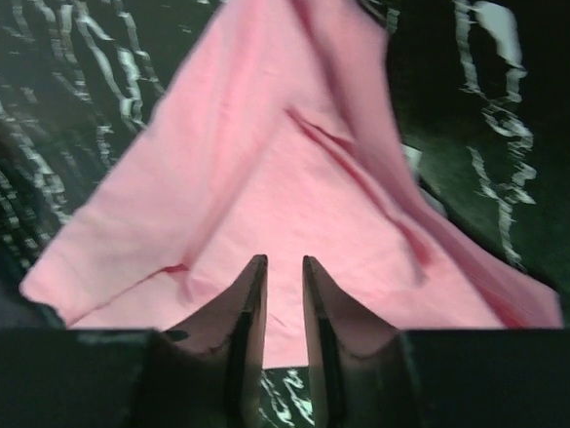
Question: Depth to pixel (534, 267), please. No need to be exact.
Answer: 177 millimetres

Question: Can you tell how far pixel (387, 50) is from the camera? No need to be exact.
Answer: 167 millimetres

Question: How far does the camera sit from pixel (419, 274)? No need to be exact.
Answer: 196 millimetres

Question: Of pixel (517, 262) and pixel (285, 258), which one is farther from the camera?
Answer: Pixel (285, 258)

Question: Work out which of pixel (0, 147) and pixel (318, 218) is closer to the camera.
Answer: Pixel (318, 218)

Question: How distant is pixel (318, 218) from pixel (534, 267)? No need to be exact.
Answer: 107 millimetres

